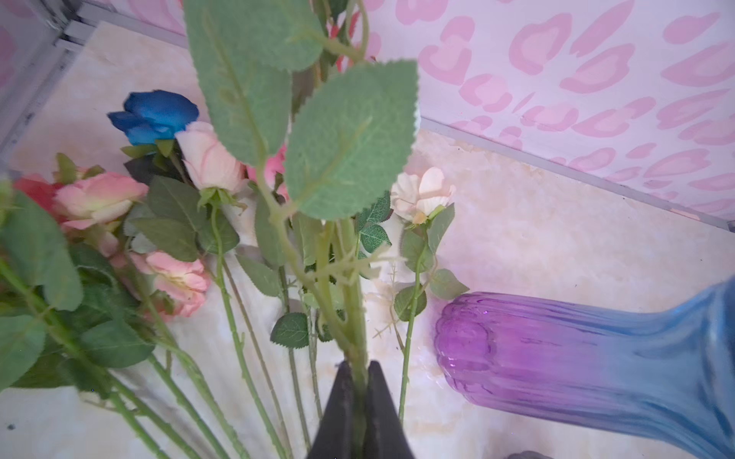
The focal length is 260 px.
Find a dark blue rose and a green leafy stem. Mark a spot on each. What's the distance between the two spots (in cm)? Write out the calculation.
Dark blue rose: at (154, 115), depth: about 22.9 cm
Green leafy stem: at (351, 337), depth: about 8.0 cm
Difference across the image: about 22.0 cm
Depth difference = 22.9 - 8.0 = 14.9 cm
Straight-line distance = sqrt(difference across the image^2 + depth difference^2) = sqrt(22.0^2 + 14.9^2) = 26.6 cm
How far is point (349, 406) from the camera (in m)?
0.072
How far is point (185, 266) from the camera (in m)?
0.208
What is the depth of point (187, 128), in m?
0.237
